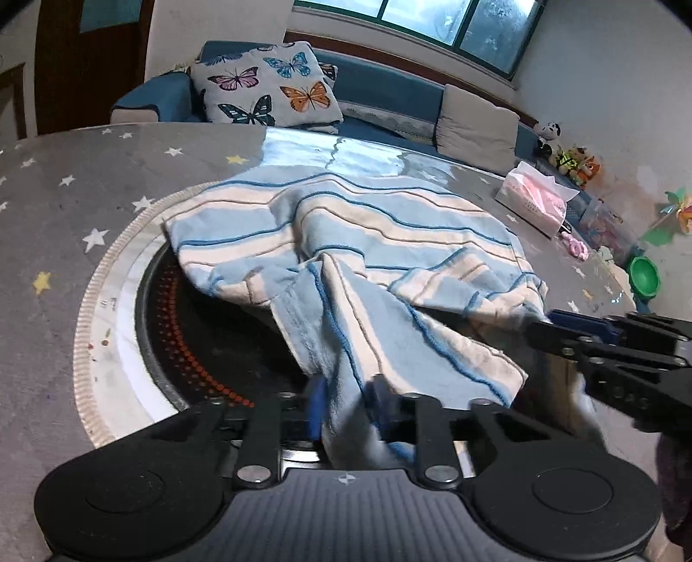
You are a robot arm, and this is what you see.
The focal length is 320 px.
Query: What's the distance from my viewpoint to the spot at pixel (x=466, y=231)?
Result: Approx. 334 millimeters.
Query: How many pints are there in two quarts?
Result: There are four pints in two quarts.
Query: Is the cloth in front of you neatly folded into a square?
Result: No, it is lying crumpled and spread out.
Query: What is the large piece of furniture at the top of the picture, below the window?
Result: It is a blue sofa.
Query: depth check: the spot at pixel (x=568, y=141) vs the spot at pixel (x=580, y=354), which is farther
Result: The spot at pixel (x=568, y=141).
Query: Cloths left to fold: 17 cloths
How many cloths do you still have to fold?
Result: There are 17 cloths left to fold.
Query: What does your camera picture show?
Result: A striped blue and cream cloth lies crumpled on a table covered with a star pattern, with black grippers in front and a blue sofa with cushions behind.
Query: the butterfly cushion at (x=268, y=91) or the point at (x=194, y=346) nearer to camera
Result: The point at (x=194, y=346).
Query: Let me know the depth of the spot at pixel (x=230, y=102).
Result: Approx. 1036 millimeters.
